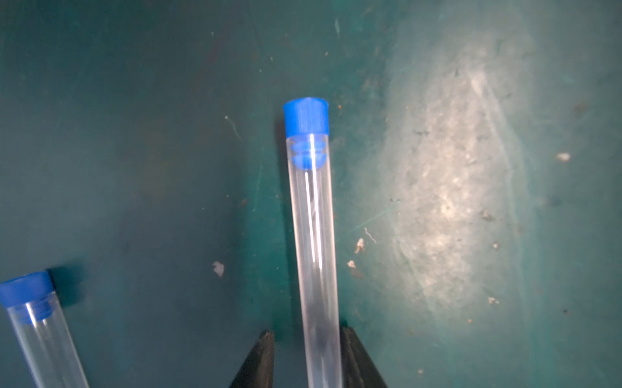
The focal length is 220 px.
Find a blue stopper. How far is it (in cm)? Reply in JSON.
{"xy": [305, 111], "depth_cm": 7.2}
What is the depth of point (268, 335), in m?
0.089
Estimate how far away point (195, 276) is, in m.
0.097
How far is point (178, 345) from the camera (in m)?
0.102
